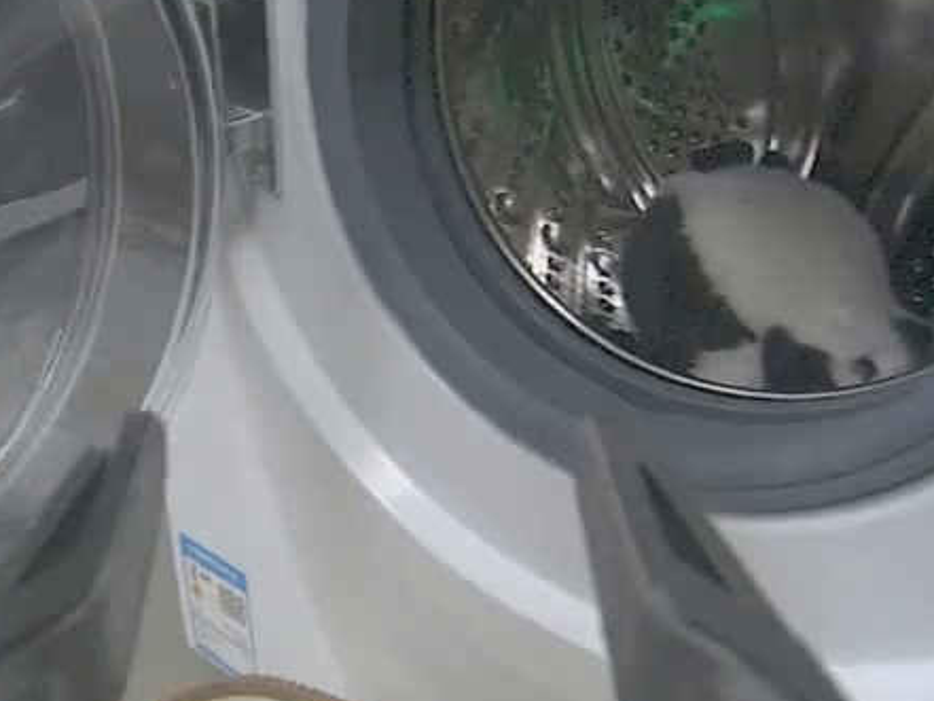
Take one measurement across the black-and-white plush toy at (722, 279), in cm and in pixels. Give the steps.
Real size: about 14.8 cm
Edge pixels: (623, 279), (888, 279)
Size in the image = 888 - 623 = 265 px
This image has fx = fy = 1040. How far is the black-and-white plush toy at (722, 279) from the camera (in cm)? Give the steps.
Depth = focal length * real size / size in the image = 1040 * 14.8 / 265 = 58.1 cm
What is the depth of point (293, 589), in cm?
64.4
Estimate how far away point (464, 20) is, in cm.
52.7
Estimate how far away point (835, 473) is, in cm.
39.0
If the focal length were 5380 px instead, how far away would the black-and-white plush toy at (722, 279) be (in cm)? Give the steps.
Depth = focal length * real size / size in the image = 5380 * 14.8 / 265 = 300.5 cm
